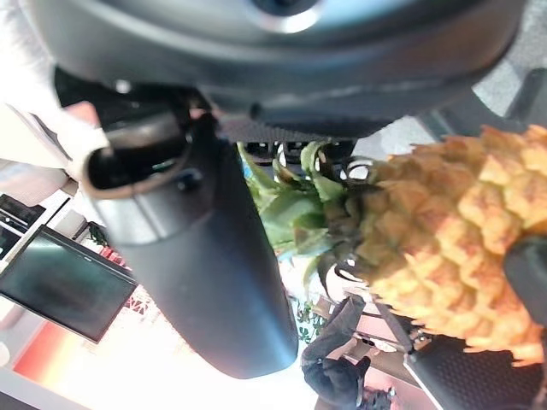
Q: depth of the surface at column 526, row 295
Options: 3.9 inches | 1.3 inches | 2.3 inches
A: 3.9 inches
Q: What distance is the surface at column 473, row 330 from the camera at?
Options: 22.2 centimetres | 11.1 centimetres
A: 11.1 centimetres
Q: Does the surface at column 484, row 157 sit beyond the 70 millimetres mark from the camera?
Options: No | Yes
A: Yes
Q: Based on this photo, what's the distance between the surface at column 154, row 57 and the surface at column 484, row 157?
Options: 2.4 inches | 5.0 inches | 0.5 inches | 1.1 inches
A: 5.0 inches
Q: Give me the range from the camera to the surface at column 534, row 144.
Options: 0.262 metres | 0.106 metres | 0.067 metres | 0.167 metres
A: 0.106 metres
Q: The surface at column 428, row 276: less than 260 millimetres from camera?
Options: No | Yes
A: Yes
